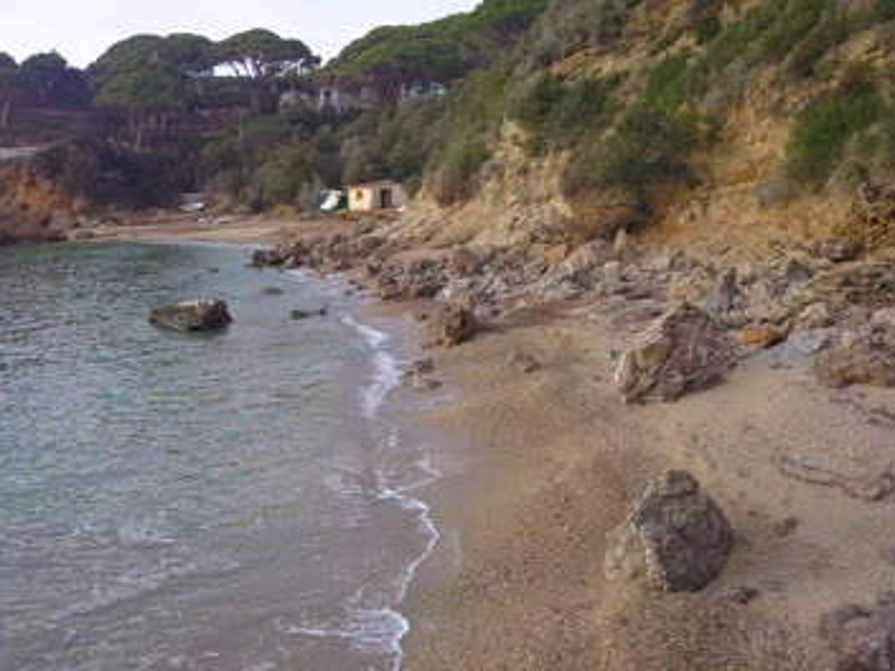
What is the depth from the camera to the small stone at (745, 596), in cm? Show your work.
Edge pixels: (729, 591), (759, 596)
Real size parallel to the image plane ≈ 26.6 cm
Size in pixels = sqrt((759 - 729)^2 + (596 - 591)^2) = 30 px
Focal length ≈ 1000 px
Distance from the camera = focal length * real size / size in pixels = 1000 * 26.6 / 30 = 886.7 cm
